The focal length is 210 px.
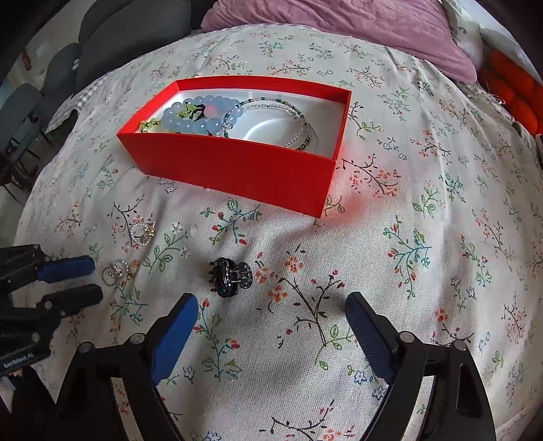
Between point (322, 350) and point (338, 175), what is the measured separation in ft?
0.424

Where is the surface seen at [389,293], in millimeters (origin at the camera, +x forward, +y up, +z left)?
(116, -35, -75)

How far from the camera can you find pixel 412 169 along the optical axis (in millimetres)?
153

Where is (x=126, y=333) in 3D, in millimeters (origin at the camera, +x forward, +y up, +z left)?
(113, -69, 106)

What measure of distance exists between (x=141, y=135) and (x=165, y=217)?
0.068m

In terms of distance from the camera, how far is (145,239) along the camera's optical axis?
143 mm

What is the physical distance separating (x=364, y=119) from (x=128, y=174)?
25.5 centimetres

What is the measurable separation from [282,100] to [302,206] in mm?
84

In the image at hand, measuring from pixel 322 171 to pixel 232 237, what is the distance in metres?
0.072

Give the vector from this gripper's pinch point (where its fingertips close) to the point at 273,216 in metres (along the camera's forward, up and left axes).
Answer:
(0.013, 0.052, 0.001)

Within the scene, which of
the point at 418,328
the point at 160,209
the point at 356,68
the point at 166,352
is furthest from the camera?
the point at 356,68

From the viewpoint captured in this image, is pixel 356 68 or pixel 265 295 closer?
pixel 265 295

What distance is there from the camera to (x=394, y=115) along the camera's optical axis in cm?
18.3

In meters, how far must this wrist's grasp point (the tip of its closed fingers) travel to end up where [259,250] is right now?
0.031

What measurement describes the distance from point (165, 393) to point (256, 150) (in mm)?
162

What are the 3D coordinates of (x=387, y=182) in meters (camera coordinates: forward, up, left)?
(0.149, 0.046, -0.094)

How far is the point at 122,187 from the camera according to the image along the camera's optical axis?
0.165 meters

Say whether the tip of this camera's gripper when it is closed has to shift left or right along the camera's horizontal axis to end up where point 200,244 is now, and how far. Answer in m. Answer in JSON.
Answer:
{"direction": "left", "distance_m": 0.050}

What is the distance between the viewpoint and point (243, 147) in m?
0.105

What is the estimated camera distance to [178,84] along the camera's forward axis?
0.521ft

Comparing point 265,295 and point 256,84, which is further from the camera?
point 256,84

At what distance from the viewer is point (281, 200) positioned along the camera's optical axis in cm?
14.0

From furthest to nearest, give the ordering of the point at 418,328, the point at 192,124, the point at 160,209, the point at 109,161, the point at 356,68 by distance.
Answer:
the point at 356,68
the point at 109,161
the point at 160,209
the point at 192,124
the point at 418,328

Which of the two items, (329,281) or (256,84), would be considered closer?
(329,281)

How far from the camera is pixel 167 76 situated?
261 mm

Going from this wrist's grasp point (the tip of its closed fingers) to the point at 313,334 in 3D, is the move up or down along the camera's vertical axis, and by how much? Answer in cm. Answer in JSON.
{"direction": "down", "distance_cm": 1.8}

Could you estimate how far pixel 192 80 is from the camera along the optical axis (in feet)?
0.505
